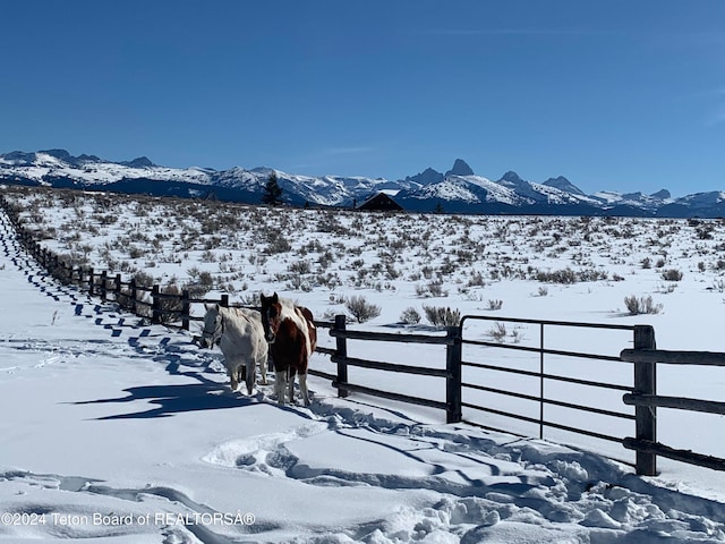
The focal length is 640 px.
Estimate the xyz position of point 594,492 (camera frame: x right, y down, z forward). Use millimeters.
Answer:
(2072, 1971, 5766)

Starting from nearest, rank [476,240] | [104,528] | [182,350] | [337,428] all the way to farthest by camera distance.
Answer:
[104,528], [337,428], [182,350], [476,240]

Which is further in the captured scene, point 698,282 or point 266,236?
point 266,236

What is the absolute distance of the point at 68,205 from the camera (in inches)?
2173

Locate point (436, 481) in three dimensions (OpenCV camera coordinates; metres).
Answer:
(0.68, 1.91, 5.89)

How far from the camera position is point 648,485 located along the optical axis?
5.79 m

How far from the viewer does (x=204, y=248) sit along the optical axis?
37719mm

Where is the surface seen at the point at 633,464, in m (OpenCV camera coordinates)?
(2.78, 1.97, 6.60)

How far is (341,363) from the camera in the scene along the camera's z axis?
10.3 m

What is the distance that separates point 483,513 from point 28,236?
137ft

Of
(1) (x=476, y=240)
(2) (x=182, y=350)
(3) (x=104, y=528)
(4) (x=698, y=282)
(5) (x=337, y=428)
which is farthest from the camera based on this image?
(1) (x=476, y=240)

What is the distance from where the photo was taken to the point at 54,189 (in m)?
65.2

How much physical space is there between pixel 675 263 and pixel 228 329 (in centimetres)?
2558

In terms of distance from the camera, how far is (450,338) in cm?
853

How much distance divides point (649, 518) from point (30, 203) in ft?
197

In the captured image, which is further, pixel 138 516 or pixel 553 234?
pixel 553 234

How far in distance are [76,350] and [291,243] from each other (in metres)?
25.7

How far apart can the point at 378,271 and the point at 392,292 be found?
5.15 meters

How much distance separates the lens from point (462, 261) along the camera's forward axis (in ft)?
103

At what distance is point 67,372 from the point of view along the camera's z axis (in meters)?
11.6

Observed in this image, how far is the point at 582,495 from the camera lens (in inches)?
222

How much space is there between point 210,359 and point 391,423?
5962 mm
